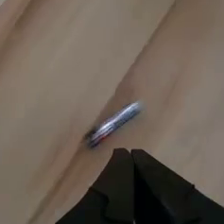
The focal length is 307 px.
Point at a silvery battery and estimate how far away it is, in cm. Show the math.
Pixel: (114, 124)
Edge pixels: (86, 143), (139, 103)
Size in pixels = √((139 − 86)² + (143 − 103)²) = 66 px
Physical size ≈ 4.5 cm
Distance from the camera = focal length × physical size ÷ size in pixels = 307 × 4.5 ÷ 66 = 20.9 cm
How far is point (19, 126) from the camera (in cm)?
19.5
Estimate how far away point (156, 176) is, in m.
0.08
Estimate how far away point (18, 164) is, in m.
0.19
